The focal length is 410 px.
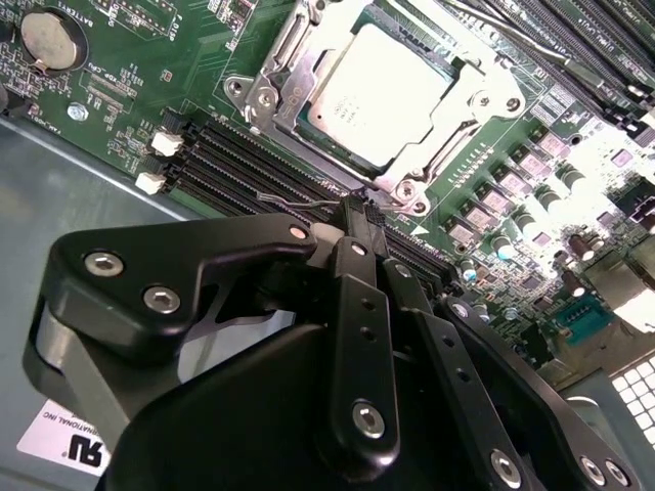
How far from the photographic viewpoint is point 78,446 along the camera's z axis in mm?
104

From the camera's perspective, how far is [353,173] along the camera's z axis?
0.172m

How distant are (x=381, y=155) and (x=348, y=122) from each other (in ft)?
0.064

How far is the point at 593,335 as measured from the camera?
204mm

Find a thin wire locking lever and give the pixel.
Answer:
(294, 206)

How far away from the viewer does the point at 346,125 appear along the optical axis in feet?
0.520

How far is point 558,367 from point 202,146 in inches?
7.93

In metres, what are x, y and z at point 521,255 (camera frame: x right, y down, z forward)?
(0.095, 0.006, 0.197)

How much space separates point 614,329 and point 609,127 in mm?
100

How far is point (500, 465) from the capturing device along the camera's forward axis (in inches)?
2.57

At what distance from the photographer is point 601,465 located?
3.12 inches

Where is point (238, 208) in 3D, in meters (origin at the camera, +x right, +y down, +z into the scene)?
(-0.041, -0.016, 0.188)

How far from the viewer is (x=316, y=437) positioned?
6.4 cm

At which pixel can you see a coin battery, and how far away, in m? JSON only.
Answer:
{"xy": [51, 39], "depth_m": 0.149}

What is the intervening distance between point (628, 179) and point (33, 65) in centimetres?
24.6

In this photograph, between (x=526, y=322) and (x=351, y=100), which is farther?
(x=526, y=322)

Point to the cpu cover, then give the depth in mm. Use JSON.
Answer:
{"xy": [278, 63], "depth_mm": 149}

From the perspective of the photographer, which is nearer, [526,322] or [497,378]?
[497,378]

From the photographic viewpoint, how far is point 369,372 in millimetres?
73

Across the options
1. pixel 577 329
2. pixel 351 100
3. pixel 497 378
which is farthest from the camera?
pixel 577 329
